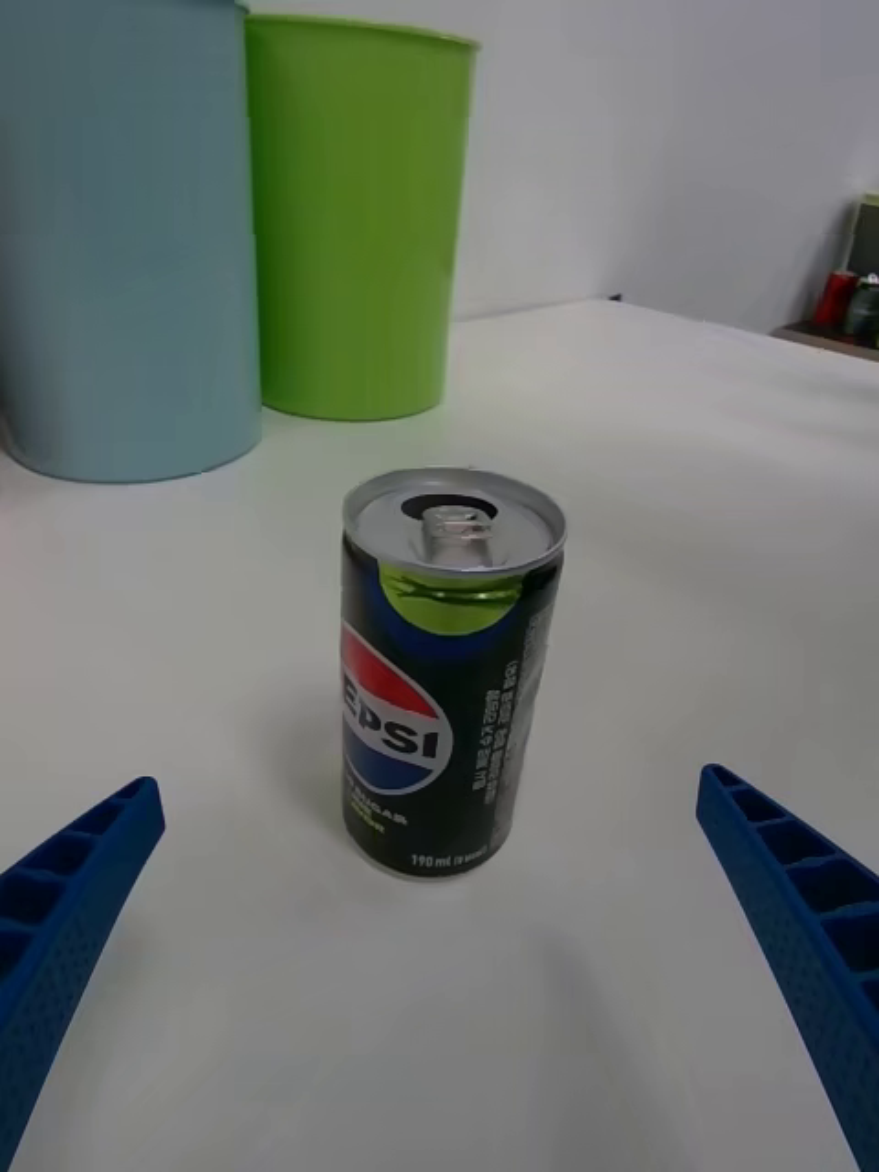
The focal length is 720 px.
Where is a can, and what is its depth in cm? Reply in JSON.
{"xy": [447, 608], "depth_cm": 15.2}
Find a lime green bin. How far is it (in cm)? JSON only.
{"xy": [358, 165], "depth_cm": 41.6}
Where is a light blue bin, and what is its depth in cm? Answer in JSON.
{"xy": [129, 295], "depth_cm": 35.2}
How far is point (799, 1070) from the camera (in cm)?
16.6
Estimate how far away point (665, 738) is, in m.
0.255
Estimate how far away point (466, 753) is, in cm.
17.6
